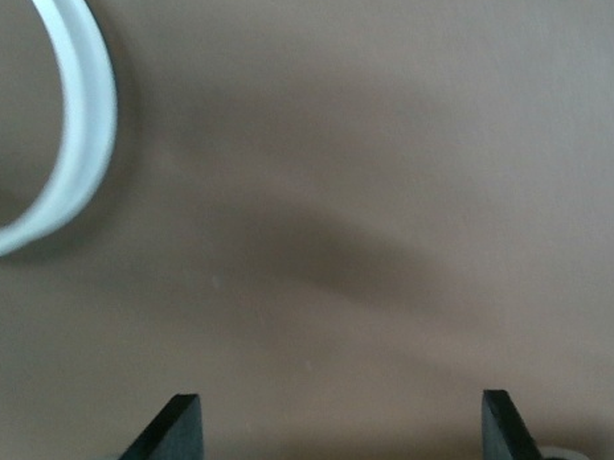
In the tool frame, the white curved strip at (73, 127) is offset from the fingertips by 12cm left, 9cm up and 6cm forward.
